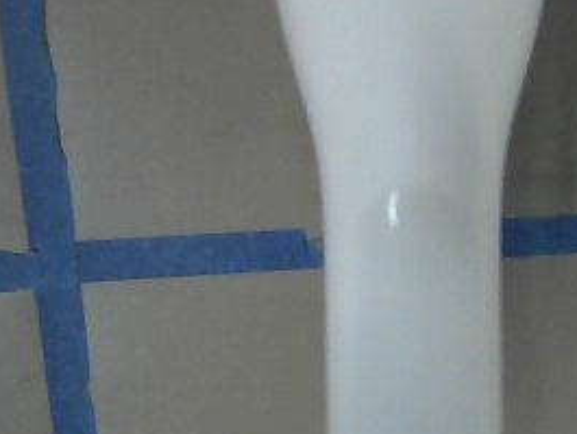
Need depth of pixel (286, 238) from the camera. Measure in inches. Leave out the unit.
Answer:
8.8
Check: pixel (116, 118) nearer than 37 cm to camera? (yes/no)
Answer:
yes
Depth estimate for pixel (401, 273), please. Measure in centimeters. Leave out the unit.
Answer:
12.5
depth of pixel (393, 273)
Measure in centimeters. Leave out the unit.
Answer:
12.5
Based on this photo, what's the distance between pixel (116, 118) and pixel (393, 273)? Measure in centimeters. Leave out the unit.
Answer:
10.0
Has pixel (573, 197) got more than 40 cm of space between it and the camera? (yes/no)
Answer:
no
